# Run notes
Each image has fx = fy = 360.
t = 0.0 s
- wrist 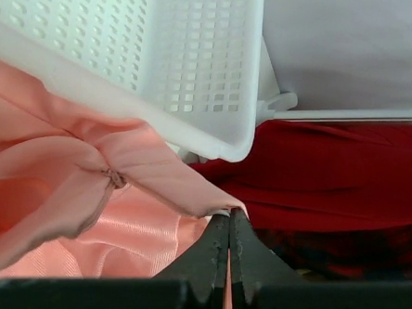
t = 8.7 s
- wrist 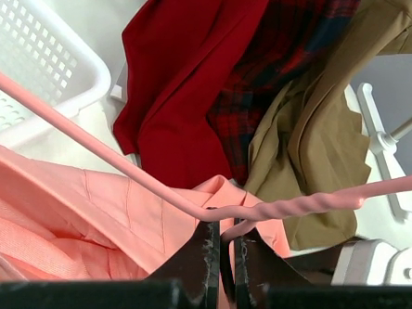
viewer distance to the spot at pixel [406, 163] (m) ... 0.818
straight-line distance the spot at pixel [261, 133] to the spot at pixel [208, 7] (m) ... 0.180
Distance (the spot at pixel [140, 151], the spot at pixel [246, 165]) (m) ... 0.148
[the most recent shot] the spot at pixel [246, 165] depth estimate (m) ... 0.503
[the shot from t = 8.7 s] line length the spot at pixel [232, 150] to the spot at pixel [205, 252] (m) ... 0.410
